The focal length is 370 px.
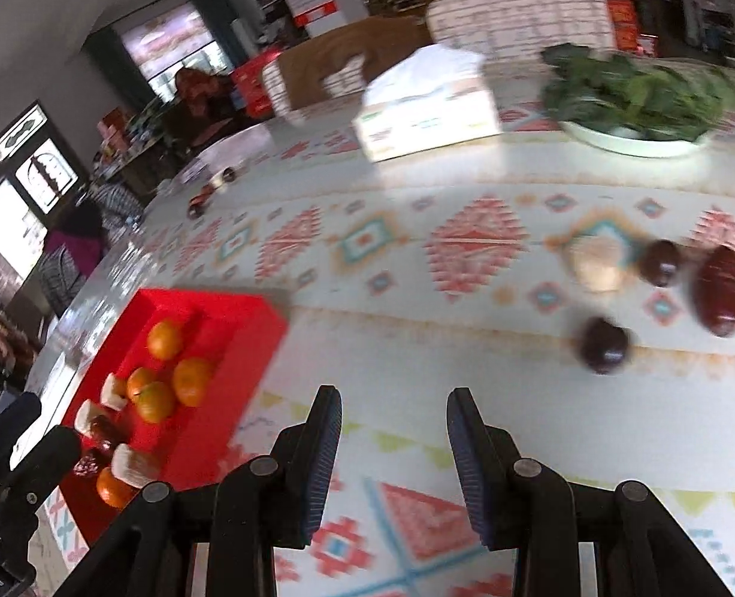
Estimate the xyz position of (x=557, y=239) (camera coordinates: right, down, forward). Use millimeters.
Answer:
(124, -39, 216)

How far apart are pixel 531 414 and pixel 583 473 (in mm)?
40

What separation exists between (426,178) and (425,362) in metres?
0.20

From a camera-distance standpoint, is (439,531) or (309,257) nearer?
(439,531)

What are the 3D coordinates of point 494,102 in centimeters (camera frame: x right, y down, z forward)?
(15.3, -24.2, 38.7)

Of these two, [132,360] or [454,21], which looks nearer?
[132,360]

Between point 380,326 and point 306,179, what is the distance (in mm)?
273

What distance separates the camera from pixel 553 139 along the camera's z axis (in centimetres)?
29.1

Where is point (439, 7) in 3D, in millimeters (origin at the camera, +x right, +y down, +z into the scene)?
(149, -654, 622)

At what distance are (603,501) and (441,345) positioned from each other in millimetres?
144

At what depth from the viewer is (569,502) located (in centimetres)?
6.0

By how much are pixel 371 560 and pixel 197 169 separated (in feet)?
2.90

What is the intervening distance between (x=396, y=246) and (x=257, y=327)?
0.390 feet

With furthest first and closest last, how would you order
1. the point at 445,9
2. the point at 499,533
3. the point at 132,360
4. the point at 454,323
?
1. the point at 445,9
2. the point at 132,360
3. the point at 454,323
4. the point at 499,533

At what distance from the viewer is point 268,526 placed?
65 millimetres

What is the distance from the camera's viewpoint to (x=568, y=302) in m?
0.18

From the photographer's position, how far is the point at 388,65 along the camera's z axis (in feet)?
2.49

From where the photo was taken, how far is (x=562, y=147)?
0.911 ft

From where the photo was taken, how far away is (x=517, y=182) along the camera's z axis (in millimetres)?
270

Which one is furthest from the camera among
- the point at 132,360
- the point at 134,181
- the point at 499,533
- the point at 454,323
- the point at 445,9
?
the point at 134,181

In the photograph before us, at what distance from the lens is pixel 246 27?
5.16 m

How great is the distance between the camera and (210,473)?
0.678ft

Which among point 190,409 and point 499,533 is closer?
point 499,533
